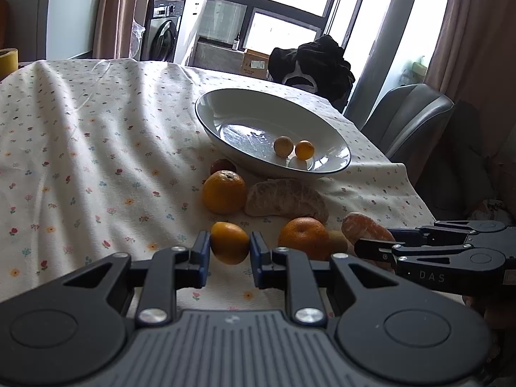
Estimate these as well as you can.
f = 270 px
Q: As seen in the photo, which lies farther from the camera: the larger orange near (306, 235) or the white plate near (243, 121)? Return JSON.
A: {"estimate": "white plate"}
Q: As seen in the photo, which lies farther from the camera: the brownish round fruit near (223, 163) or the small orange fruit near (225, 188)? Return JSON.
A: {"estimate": "brownish round fruit"}
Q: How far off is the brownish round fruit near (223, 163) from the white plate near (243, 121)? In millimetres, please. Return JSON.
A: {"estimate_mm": 133}
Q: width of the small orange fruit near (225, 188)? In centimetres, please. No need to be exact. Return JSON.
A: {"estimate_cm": 4}
